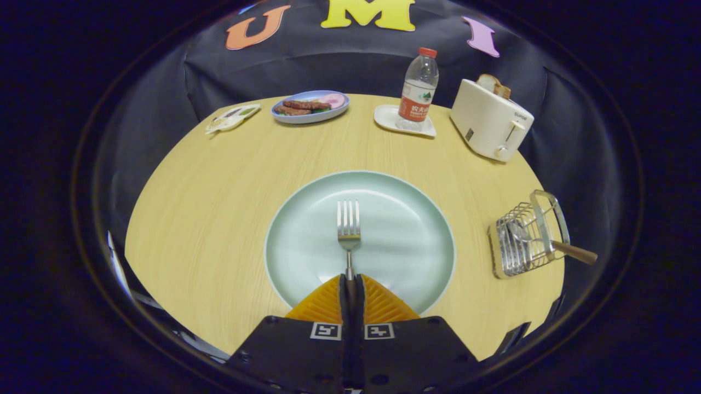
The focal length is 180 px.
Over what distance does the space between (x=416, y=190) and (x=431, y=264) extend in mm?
106

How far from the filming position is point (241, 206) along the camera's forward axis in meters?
0.220

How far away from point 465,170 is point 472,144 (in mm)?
92

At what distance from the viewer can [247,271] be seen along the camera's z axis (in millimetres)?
166

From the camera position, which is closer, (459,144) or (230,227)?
(230,227)

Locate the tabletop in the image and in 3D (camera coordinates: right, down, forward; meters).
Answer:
[208, 186], at (-0.271, -0.030, 0.238)

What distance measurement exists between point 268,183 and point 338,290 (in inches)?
8.26

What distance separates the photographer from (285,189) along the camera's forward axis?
9.47 inches

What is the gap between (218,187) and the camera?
23.8 cm

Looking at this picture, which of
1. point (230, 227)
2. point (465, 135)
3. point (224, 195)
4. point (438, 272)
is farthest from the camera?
point (465, 135)

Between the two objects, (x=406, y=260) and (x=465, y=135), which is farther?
(x=465, y=135)

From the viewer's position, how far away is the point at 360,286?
116 millimetres

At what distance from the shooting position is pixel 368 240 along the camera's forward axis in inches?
7.70

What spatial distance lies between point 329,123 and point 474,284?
42.9 centimetres

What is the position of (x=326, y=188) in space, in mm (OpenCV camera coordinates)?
(-37, -18, 221)

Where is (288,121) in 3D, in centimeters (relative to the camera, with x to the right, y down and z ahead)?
(-14.6, -19.8, 33.0)

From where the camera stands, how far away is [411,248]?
0.622ft

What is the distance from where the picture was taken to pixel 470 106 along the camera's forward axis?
281mm
